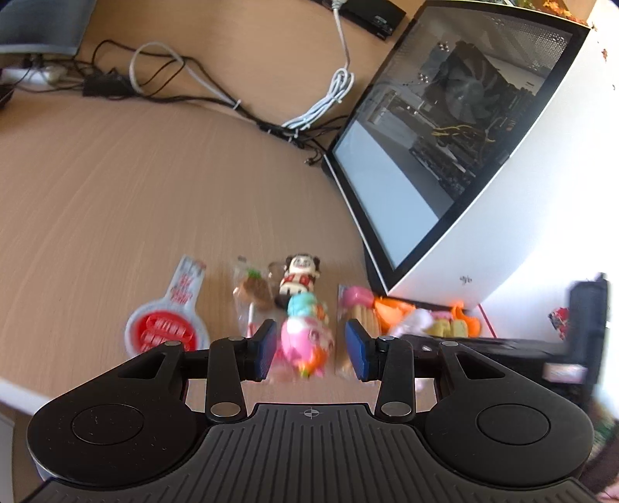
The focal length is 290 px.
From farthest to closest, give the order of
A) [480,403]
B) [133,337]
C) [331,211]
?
[331,211], [133,337], [480,403]

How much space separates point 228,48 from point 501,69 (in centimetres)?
45.4

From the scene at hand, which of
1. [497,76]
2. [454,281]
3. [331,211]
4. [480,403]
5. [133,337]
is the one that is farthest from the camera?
[331,211]

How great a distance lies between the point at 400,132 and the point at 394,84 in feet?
0.364

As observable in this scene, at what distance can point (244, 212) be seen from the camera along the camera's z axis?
334mm

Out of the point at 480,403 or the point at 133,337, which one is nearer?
the point at 480,403

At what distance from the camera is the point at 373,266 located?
0.369 meters

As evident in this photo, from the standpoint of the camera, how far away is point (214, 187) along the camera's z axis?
337 mm

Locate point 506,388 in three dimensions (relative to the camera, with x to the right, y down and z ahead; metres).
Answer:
(0.053, 0.036, 0.060)

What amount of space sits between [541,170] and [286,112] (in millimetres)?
480

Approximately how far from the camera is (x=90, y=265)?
0.605 ft

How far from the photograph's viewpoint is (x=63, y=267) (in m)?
0.167

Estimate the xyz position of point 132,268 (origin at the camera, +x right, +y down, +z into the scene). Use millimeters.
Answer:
(-147, 9, 207)

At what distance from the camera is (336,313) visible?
0.960 feet

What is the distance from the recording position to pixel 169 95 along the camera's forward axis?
454 mm

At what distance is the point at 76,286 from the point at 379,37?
0.616 metres

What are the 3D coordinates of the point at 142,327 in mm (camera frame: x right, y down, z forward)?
(-114, 47, 168)

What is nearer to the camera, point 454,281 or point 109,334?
point 109,334

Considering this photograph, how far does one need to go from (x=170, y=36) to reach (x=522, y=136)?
56.9 cm

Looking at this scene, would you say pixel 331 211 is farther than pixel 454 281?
Yes

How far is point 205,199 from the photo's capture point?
1.027ft

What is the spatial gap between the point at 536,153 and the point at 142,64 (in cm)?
62.9

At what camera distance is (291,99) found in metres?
0.524
